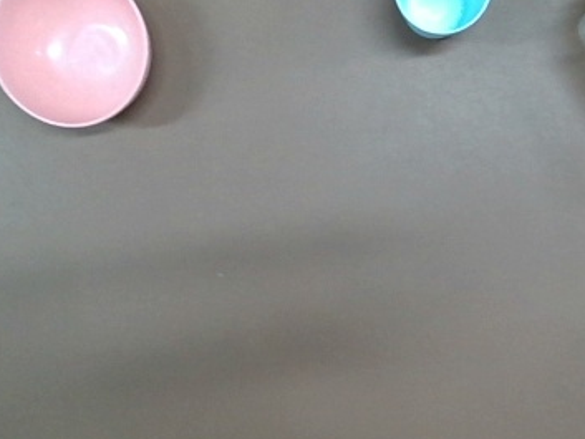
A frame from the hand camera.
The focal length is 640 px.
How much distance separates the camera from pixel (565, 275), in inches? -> Roughly 22.8 in
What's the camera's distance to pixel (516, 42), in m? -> Roughly 0.565 m
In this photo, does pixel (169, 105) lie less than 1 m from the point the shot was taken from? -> Yes
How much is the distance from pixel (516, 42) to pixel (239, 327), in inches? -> Roughly 14.6 in
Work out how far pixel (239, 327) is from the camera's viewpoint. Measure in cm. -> Roughly 62.9 cm
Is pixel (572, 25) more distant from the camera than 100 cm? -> No
